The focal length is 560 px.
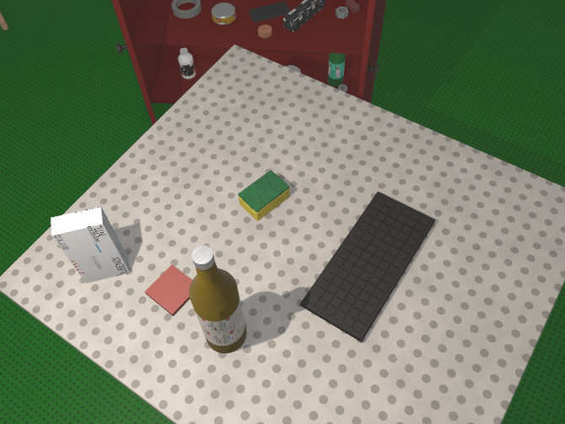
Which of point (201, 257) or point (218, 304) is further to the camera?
point (218, 304)

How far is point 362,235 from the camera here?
112.0 cm

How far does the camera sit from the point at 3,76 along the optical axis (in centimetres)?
232.7

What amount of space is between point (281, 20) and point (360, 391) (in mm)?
1427

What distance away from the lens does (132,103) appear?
2220mm

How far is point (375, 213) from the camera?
1.145 meters

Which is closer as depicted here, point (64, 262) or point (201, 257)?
point (201, 257)

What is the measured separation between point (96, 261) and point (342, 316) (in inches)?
18.38

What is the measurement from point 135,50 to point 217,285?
1445mm

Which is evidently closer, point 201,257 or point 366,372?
point 201,257

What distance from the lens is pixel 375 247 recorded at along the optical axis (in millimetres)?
1101

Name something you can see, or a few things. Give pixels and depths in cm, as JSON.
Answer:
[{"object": "bottle", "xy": [217, 303], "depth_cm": 84.5}, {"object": "tile", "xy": [171, 290], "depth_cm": 107.0}, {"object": "box", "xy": [90, 244], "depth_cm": 98.9}, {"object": "sponge", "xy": [264, 195], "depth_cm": 114.8}]

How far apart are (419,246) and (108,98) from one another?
1576 mm

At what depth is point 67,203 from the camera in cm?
196.6

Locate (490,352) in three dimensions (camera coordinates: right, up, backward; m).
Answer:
(0.365, -0.246, -1.001)

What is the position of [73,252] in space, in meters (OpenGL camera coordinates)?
(-0.375, -0.073, -0.996)

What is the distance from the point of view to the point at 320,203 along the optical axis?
1.182 m

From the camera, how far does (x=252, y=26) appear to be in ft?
6.495
